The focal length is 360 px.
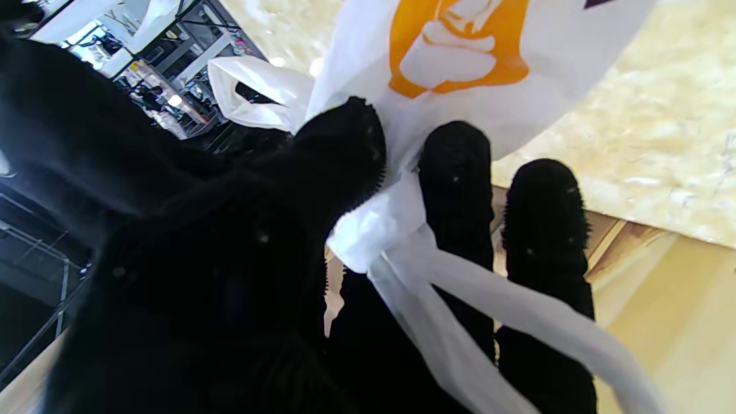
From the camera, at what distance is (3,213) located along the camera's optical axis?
3.178 metres

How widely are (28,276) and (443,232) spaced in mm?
4454

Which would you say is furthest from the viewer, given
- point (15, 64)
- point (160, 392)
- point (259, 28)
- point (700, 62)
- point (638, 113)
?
point (259, 28)

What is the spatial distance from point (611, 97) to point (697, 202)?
0.358 feet

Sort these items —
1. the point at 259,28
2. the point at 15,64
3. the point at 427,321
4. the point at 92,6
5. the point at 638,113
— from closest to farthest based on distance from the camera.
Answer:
the point at 427,321
the point at 15,64
the point at 638,113
the point at 259,28
the point at 92,6

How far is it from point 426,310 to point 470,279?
1.3 centimetres

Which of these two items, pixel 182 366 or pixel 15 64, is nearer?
pixel 182 366

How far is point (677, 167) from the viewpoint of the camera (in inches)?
10.52

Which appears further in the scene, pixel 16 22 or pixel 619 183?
pixel 619 183

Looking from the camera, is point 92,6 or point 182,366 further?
point 92,6

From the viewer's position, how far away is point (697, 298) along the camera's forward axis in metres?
0.291

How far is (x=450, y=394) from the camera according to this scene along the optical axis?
0.078 metres

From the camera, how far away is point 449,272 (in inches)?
3.40

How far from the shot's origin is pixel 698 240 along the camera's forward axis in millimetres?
311

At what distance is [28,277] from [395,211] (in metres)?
4.437

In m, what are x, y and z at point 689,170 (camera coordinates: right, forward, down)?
(0.230, 0.263, -0.026)

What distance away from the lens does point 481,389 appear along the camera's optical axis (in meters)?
0.076

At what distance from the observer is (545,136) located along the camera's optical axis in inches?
13.11

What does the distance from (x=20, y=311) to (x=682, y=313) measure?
4.345m

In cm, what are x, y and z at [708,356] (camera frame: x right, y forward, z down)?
(24.9, 26.6, 10.9)

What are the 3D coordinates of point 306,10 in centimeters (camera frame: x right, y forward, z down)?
(-7.5, 43.9, -24.0)

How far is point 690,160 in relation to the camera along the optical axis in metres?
0.256

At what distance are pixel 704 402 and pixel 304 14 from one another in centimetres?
52.6
